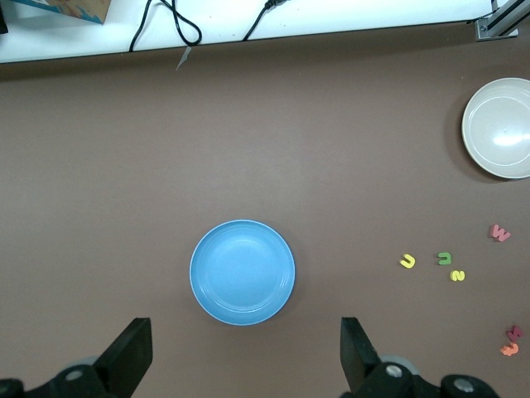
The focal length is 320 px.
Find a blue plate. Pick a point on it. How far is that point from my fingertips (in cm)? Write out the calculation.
Where the fingertips would meet: at (247, 324), depth ≈ 16.4 cm
Blue plate: at (242, 269), depth ≈ 61.8 cm
Forward = object depth - fingertip depth = 61.8 - 16.4 = 45.4 cm
Right of the fingertips ≈ -3.8 cm
Down from the fingertips ≈ 6.5 cm
Straight-line distance = √(forward² + right² + down²) = √(45.4² + (-3.8)² + 6.5²) = 46.0 cm
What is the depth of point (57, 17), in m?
0.64
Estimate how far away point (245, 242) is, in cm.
62.0
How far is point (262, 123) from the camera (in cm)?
63.6
